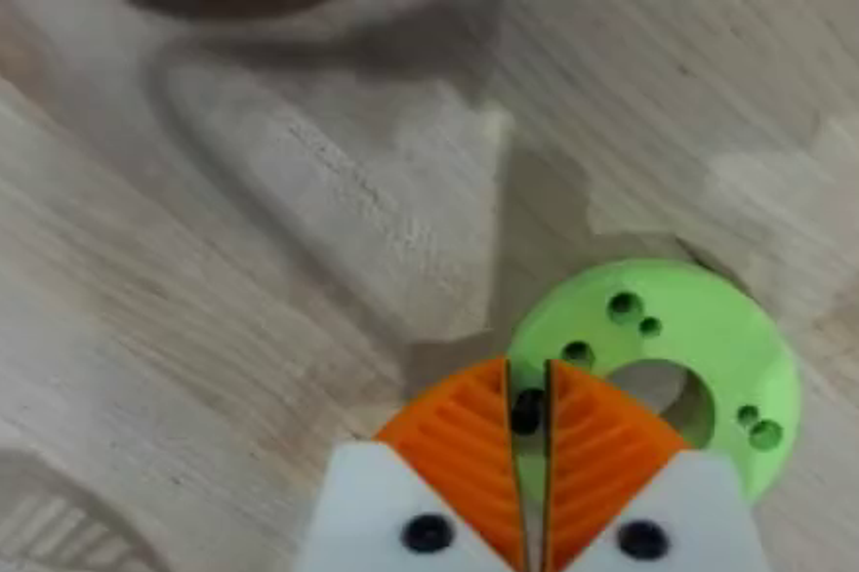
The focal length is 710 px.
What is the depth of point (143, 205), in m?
0.20
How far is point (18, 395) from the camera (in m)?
0.22
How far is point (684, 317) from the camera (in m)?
0.20
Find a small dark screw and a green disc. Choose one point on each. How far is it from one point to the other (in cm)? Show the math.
Small dark screw: pixel (643, 537), depth: about 13.5 cm
Green disc: pixel (643, 309), depth: about 19.5 cm
Offset across the image: about 4.7 cm
Depth offset = 19.5 - 13.5 = 6.0 cm
Distance = sqrt(offset across the image^2 + depth offset^2) = sqrt(4.7^2 + 6.0^2) = 7.6 cm
